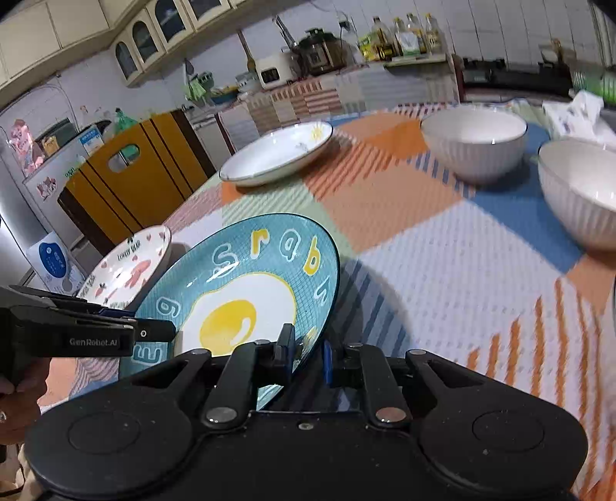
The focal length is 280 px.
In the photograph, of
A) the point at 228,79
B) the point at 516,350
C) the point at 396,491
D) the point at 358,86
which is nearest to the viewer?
the point at 396,491

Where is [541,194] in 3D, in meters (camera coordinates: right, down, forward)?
(0.244, -0.077, 0.216)

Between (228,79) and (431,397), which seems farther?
(228,79)

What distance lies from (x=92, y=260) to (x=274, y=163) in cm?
117.6

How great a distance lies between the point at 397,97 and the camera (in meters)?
1.071

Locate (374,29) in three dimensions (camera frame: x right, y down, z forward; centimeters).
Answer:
(36.9, -128.1, 111.5)

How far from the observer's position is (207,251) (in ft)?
0.819

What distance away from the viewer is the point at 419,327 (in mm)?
181

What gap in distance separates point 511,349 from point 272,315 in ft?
0.533

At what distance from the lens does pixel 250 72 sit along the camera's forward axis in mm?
1550

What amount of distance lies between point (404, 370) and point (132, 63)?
2717mm

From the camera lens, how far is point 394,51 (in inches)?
44.81

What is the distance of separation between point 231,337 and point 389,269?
0.440 ft

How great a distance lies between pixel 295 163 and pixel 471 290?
286 millimetres

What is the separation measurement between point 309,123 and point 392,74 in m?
0.840

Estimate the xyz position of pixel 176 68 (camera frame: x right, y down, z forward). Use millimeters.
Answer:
(-1064, -1658, 1785)

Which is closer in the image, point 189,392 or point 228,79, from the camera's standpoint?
point 189,392

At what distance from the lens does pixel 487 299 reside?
0.173 metres

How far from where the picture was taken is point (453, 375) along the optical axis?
0.246ft

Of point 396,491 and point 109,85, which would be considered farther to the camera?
point 109,85

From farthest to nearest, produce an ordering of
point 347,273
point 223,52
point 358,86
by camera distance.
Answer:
point 223,52 → point 358,86 → point 347,273

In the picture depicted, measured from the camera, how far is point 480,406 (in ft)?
0.177

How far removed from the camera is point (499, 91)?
84.0cm
